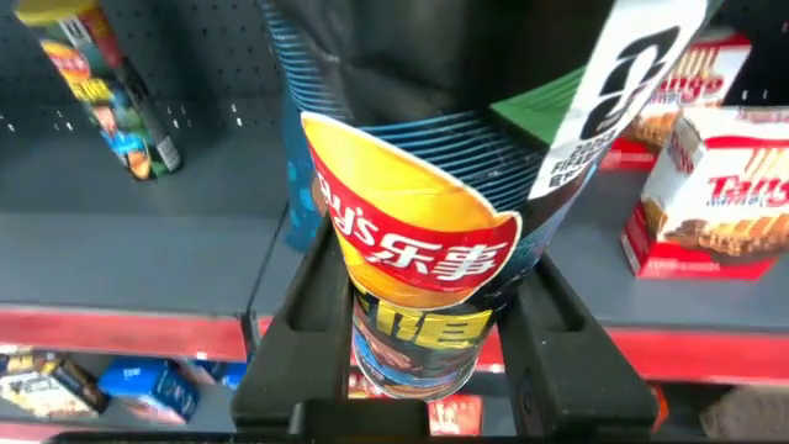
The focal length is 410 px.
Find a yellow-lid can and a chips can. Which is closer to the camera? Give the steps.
Yellow-lid can: pixel (100, 85), depth ~ 41.0 cm
Chips can: pixel (419, 234), depth ~ 6.5 cm
Depths: 6.5 < 41.0
Closer to the camera: chips can
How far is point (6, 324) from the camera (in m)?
0.38
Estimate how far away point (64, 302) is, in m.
0.37
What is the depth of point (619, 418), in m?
0.07
